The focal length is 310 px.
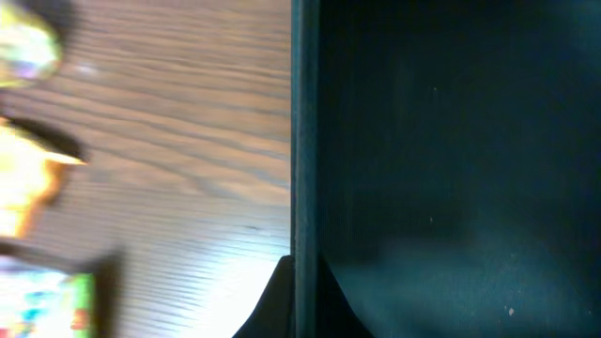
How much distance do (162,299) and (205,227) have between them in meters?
0.058

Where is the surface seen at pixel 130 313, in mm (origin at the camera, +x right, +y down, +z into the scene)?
(-116, 101, 209)

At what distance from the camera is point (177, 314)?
0.206 meters

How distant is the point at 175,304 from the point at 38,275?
9.7 cm

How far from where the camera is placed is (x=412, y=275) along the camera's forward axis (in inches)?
5.58

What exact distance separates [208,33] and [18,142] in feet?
0.493

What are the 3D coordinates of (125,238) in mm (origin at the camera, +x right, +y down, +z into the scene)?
(-122, 50, 214)

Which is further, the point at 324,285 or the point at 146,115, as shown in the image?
the point at 146,115

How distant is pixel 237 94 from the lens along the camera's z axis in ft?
0.708

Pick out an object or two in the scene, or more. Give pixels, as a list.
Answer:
- container (451, 169)

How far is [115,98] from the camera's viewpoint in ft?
0.735

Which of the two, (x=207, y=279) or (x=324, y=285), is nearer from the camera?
(x=324, y=285)

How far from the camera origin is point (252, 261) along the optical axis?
0.204 metres

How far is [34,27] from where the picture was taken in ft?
0.667

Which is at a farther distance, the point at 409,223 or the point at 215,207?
the point at 215,207

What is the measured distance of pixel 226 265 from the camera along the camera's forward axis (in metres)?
0.206

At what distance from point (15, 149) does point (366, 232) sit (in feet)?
0.766

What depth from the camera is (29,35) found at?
0.199m
